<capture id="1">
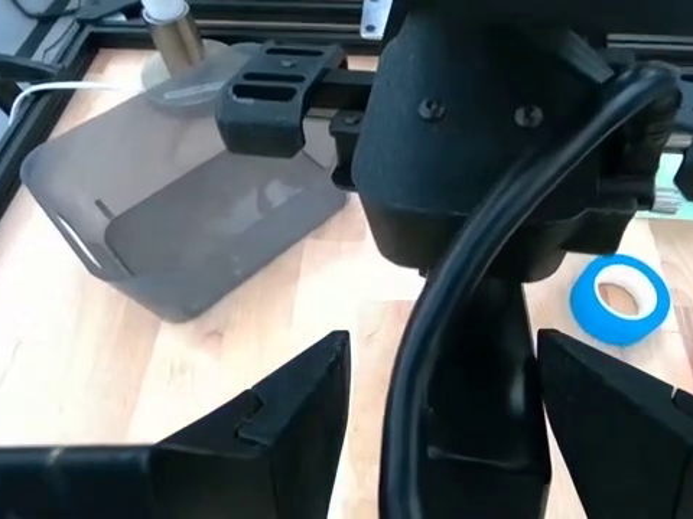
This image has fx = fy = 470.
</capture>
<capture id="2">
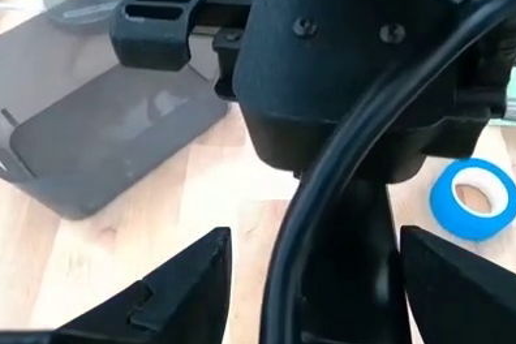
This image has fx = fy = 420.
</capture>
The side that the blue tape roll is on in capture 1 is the right.
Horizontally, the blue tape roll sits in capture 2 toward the right.
